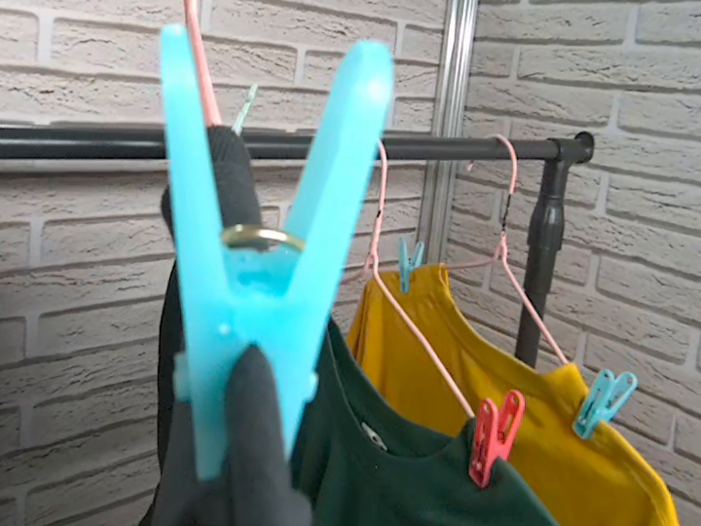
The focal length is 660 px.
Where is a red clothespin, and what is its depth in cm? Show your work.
Location: (495, 430)
Opposite edges: (479, 486), (505, 395)
Span in pixels = sqrt((505 - 479)**2 + (486 - 395)**2) = 95 px
Physical span ~ 5.4 cm
Distance from the camera = focal length * physical span / span in pixels = 660 * 5.4 / 95 = 37.5 cm
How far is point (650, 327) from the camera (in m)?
0.765
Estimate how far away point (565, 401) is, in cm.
50.9
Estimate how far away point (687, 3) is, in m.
0.721
